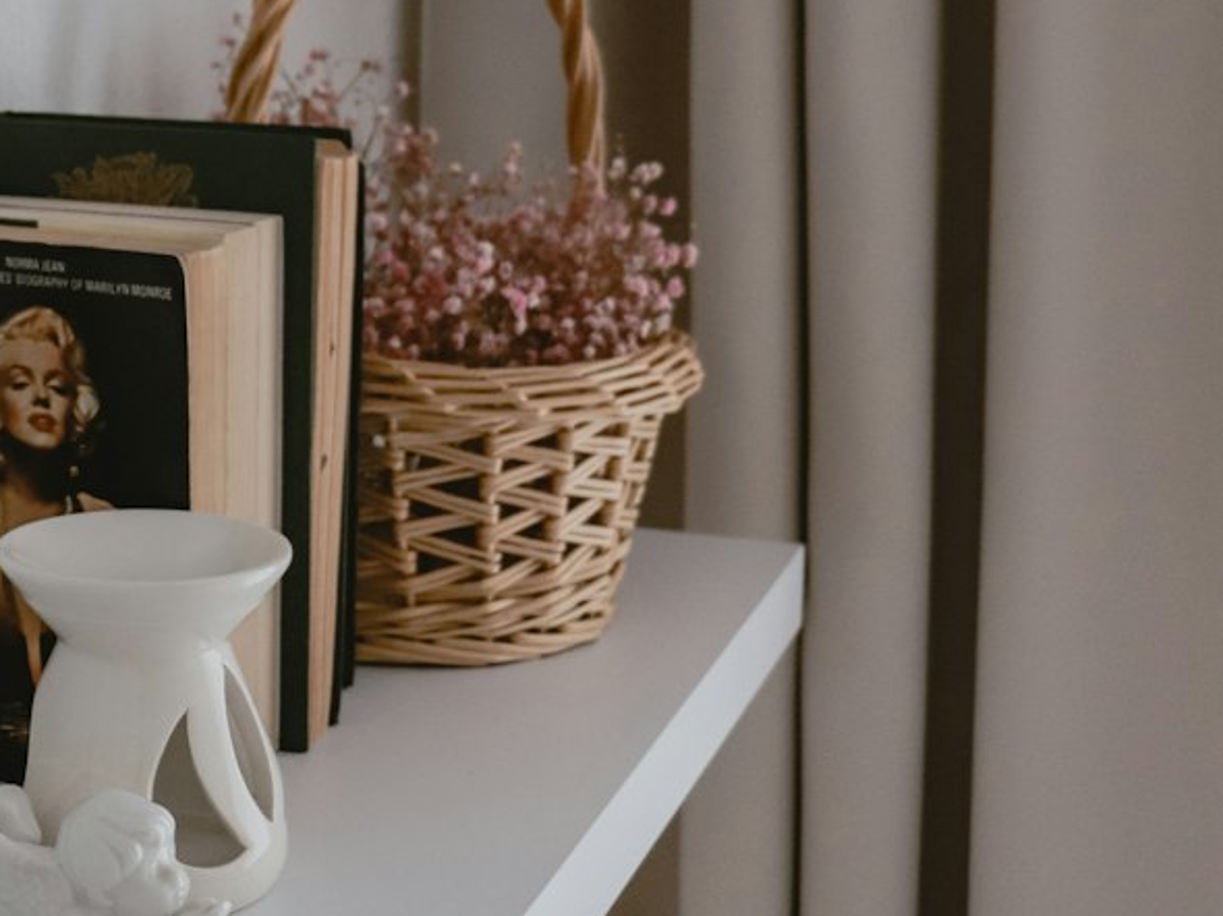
Q1. Length of the straight line joining the wicker basket at (486, 438) and the stack of book at (127, 394)? Report lengths in inches.
A1. 7.2

Q2. Which is at a greater distance from the camera, the black book cover at (218, 187) or the white cherub figurine at (71, 898)?
A2. black book cover

Q3. depth from camera for the stack of book at (127, 394)
Report lengths in inches.
A3. 41.1

Q4. Give the depth of the wicker basket at (486, 438) relative to the camera. Report lengths in inches.
A4. 46.4

